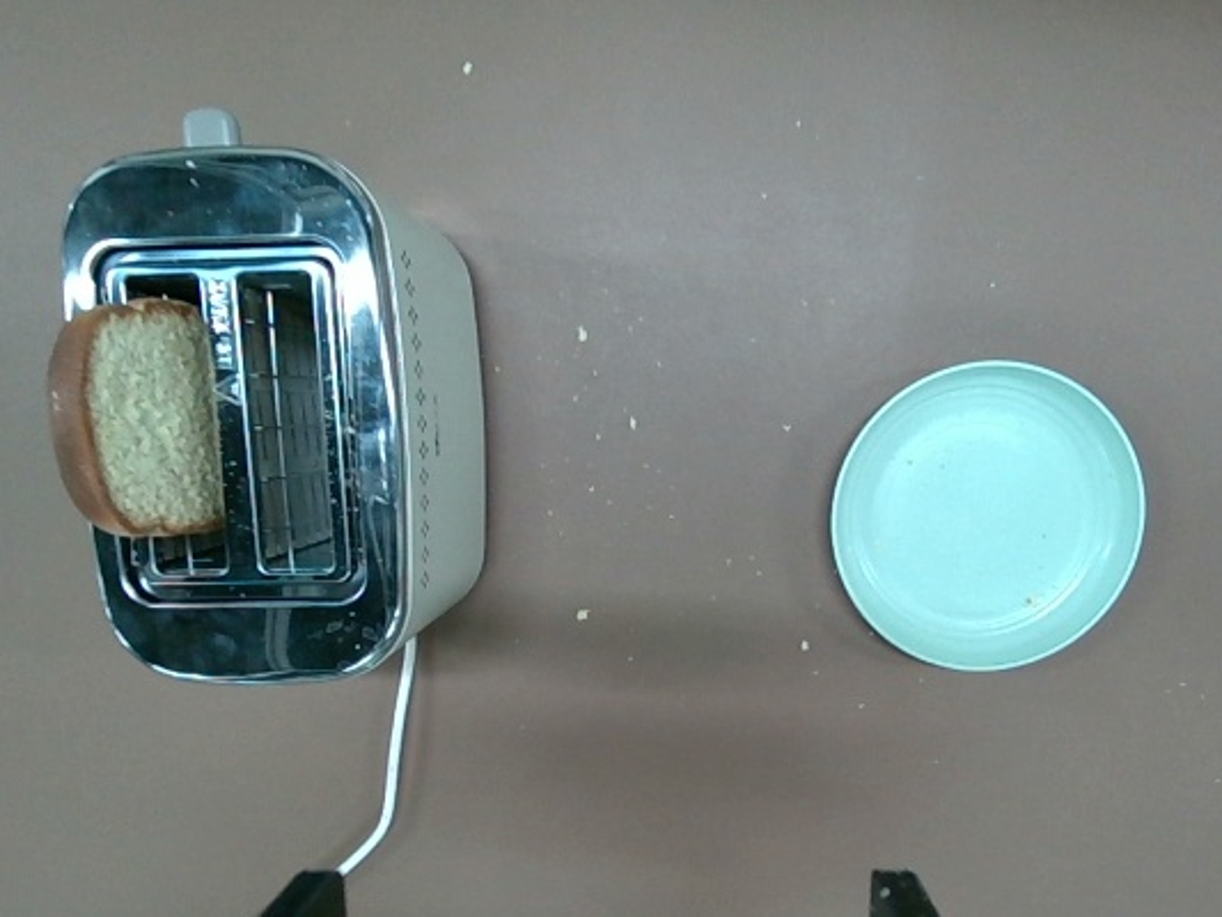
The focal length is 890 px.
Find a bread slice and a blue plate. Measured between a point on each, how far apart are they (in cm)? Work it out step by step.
Bread slice: pixel (134, 400), depth ≈ 38.0 cm
Blue plate: pixel (989, 498), depth ≈ 57.5 cm
Gap in the image plane ≈ 43.9 cm
Depth gap = 57.5 - 38.0 = 19.5 cm
Total distance = √(gap in the image plane² + depth gap²) = √(43.9² + 19.5²) = 48.0 cm
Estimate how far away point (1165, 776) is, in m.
0.606
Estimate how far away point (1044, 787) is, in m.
0.609
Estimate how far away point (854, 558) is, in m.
0.575
